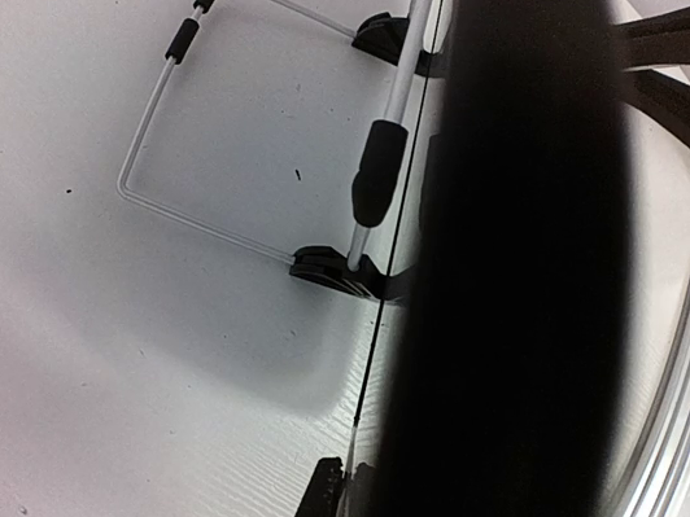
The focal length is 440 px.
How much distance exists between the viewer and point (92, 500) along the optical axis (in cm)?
17.2

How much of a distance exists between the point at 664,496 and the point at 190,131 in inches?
18.21

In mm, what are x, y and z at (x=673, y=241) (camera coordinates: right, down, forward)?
(326, -15, 354)

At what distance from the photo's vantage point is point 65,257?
0.624 ft

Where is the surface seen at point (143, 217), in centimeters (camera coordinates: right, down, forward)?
(-10.2, -2.0, 20.7)

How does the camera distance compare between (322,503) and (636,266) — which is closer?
(322,503)

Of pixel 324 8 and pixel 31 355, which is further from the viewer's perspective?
pixel 324 8

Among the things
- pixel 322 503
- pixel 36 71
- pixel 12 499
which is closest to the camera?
pixel 322 503

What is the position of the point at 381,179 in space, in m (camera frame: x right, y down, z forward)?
(0.015, -0.032, 0.177)

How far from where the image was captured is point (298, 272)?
222mm

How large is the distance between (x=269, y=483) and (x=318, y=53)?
0.249 meters

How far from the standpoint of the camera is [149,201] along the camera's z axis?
209 millimetres

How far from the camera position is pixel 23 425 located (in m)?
0.168

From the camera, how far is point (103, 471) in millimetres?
177

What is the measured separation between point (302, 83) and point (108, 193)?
128 millimetres

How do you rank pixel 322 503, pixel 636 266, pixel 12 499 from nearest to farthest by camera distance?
1. pixel 322 503
2. pixel 12 499
3. pixel 636 266

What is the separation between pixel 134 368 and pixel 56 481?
75mm

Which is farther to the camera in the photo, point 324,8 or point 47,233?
point 324,8

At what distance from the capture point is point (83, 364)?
0.606 ft

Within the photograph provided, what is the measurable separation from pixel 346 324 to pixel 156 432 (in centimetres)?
11.3

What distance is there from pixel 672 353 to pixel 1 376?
49.7 centimetres

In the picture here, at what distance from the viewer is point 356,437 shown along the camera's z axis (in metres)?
0.220

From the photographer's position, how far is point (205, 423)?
0.652 feet
